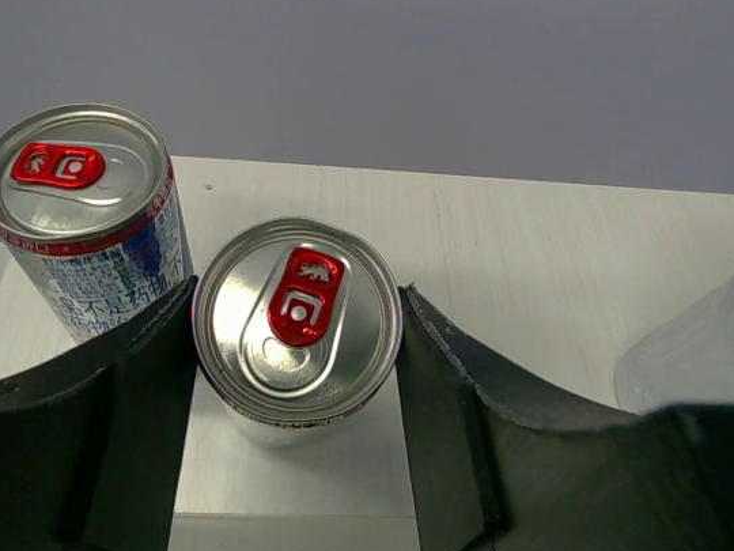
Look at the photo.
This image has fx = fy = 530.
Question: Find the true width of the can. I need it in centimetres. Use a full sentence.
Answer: To fit around the can, the fingers should spread 5.1 centimetres.

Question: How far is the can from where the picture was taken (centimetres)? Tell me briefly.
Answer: The depth at the can is 12.7 centimetres.

